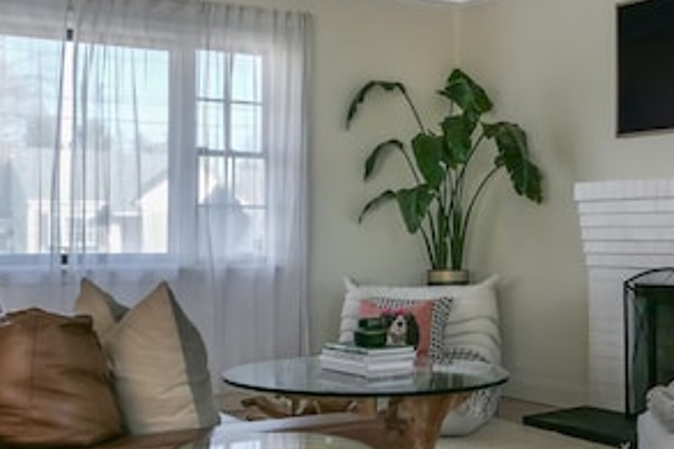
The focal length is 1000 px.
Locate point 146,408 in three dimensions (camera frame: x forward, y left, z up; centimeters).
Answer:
(214, 41, -39)

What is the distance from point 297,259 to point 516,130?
4.65 ft

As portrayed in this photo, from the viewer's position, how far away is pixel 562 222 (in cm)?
561

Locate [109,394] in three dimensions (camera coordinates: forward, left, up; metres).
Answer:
(2.06, 0.47, -0.35)

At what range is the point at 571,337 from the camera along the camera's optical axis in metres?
5.58

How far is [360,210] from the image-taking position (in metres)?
6.00

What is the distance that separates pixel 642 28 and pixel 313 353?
2494mm

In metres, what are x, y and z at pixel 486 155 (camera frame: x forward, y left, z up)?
(6.09, -0.91, 0.42)

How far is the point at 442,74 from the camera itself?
20.7 ft

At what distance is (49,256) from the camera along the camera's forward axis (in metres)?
4.94

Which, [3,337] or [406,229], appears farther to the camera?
[406,229]

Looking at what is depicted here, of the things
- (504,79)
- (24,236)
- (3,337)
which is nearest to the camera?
(3,337)

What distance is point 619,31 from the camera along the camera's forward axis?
5261 mm

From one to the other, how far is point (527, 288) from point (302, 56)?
1.87m

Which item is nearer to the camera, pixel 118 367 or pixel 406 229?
pixel 118 367

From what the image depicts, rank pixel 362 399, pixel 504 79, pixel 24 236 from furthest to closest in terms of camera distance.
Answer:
pixel 504 79 → pixel 24 236 → pixel 362 399

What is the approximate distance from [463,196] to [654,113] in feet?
4.73

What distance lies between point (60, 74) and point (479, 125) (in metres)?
2.47

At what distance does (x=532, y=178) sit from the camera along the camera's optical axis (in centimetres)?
556

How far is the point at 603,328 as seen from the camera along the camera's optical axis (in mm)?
5270

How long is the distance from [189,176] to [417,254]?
1.65 metres

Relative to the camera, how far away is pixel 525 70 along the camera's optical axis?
19.2 ft

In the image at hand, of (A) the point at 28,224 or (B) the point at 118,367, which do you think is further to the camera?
(A) the point at 28,224
